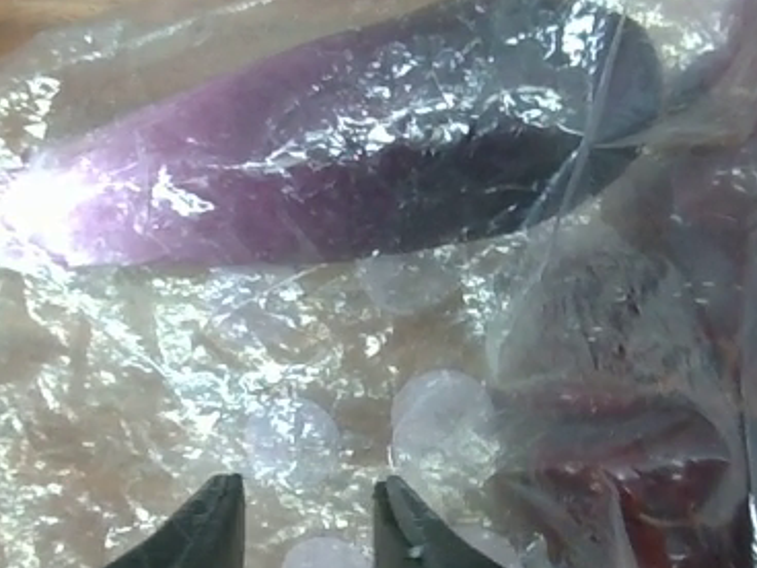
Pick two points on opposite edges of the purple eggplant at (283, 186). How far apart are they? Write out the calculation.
Actual size ≈ 4.0 cm
Edges: (246, 68), (307, 263)
Apparent size = √((307 - 246)² + (263 - 68)²) = 204 px
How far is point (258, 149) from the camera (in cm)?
15.8
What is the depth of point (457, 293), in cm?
19.3
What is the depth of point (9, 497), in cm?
23.8
